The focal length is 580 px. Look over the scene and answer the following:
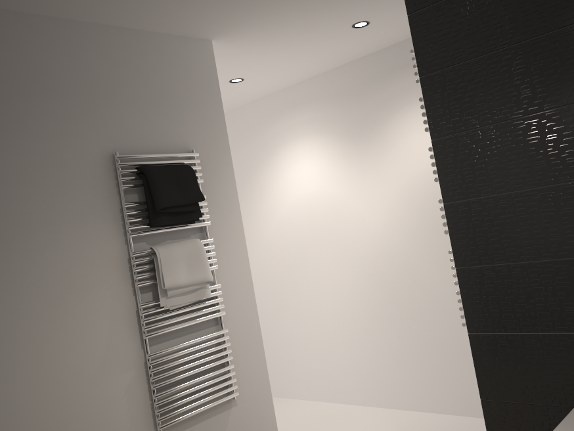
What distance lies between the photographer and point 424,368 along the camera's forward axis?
4.04 m

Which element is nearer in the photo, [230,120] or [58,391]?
[58,391]

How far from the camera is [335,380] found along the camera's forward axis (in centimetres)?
461

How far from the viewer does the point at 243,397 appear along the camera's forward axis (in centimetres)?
307

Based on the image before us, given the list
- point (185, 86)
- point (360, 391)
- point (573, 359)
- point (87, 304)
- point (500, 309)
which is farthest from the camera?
point (360, 391)

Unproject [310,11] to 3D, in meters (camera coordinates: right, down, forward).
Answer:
(0.12, -1.08, 3.05)

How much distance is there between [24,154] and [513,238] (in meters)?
2.02

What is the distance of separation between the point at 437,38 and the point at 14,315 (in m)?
2.05

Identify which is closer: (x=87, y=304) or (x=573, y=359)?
(x=573, y=359)

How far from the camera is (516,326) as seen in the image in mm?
2330

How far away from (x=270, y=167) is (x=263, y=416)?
226cm

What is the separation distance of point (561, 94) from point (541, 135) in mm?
164

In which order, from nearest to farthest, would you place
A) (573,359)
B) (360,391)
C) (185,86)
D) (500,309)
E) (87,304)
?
(573,359), (500,309), (87,304), (185,86), (360,391)

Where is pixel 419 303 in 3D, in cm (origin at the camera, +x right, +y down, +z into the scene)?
(91, 61, 401)

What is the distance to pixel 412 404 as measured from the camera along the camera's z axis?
4.14 metres

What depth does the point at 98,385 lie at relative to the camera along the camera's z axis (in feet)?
8.27

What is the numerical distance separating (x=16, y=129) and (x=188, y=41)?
1.09 metres

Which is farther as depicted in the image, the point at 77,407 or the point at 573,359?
the point at 77,407

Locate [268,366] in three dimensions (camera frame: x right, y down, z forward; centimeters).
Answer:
(-16, 131, 513)

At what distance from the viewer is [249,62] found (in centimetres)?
378

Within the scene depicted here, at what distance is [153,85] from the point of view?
115 inches

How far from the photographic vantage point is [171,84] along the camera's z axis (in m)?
3.01

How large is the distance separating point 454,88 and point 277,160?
253 cm
